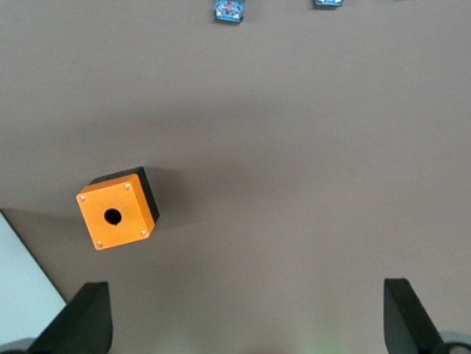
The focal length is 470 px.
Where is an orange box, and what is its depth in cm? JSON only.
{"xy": [115, 204], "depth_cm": 57.1}
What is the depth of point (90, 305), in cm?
13.3
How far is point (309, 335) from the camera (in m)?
0.687
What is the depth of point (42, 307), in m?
0.609
